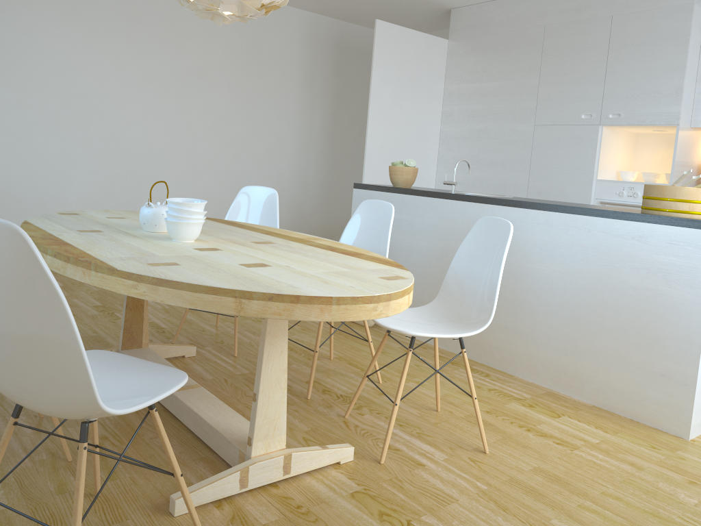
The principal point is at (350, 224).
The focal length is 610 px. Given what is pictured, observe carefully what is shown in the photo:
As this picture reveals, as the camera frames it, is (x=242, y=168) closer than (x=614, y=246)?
No

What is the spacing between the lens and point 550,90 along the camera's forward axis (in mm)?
5161

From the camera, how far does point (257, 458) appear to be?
6.43 feet

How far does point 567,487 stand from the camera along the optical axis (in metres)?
2.12

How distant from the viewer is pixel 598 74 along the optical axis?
15.8ft

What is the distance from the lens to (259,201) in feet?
12.2

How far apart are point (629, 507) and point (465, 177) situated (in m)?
4.10

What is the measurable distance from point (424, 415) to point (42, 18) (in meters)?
4.45

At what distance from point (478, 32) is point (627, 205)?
2204 millimetres

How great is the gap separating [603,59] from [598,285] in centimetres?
259

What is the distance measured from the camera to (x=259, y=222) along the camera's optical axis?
3.68 meters

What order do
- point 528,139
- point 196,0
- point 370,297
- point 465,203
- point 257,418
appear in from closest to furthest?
point 370,297, point 257,418, point 196,0, point 465,203, point 528,139

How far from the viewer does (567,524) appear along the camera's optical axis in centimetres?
189

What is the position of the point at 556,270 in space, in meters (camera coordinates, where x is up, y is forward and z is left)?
(-0.24, 3.11, -1.06)

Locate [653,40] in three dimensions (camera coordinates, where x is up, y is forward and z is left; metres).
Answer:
(1.37, 4.50, -2.25)

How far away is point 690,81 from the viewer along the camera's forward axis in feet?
14.4

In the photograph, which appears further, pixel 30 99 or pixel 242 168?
pixel 242 168

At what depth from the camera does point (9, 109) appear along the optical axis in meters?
4.90

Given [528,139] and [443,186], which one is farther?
[443,186]

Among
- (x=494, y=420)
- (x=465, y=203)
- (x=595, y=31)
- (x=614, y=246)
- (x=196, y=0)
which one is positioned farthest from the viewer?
(x=595, y=31)

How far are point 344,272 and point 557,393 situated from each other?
1.74 m

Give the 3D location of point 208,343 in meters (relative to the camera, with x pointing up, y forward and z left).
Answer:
(-0.68, 3.45, 0.81)

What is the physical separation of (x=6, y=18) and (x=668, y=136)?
542 cm
